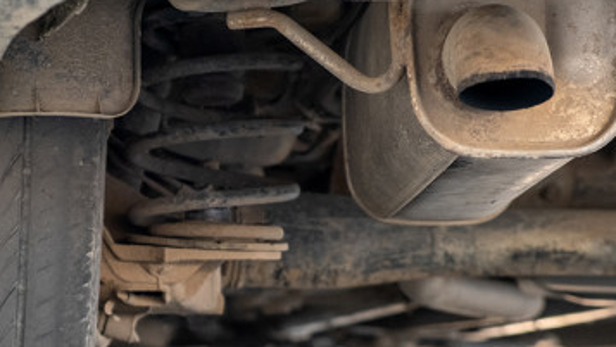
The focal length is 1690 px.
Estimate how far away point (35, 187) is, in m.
1.208
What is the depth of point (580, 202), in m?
1.626
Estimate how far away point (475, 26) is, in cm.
106.8
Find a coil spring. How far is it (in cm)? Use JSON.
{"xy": [201, 125], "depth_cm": 137.2}
